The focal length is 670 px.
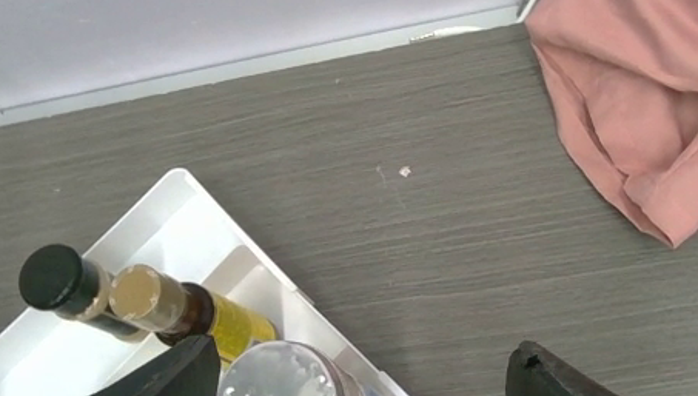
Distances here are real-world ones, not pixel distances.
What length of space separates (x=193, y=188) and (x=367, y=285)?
0.151m

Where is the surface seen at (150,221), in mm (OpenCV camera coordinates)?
(-145, 18, 493)

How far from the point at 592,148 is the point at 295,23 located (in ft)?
0.816

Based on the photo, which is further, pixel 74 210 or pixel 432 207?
pixel 74 210

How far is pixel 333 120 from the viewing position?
1.682 feet

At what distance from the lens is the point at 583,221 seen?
0.436 m

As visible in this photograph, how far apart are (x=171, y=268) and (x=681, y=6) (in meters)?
0.376

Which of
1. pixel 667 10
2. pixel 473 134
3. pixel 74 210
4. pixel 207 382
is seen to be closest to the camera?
pixel 207 382

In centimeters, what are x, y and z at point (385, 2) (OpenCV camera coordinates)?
(2.9, -14.8, 52.9)

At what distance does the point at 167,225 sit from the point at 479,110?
0.807ft

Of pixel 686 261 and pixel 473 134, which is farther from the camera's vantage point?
pixel 473 134

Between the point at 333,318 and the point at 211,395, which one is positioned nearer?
the point at 211,395

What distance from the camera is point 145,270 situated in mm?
321

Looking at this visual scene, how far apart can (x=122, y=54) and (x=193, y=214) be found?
156 mm

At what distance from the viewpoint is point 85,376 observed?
0.476m

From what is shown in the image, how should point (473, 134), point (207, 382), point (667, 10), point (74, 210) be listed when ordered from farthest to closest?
point (74, 210)
point (473, 134)
point (667, 10)
point (207, 382)

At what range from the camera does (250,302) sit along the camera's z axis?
1.523 feet

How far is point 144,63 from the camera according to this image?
0.574m

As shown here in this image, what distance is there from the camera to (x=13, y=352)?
0.479m

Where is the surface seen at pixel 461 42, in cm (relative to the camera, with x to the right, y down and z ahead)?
(8.5, -11.5, 51.3)

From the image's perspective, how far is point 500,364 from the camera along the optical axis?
0.413 metres

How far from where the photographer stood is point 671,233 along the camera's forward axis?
0.383 metres

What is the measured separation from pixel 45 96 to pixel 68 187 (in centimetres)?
10.6
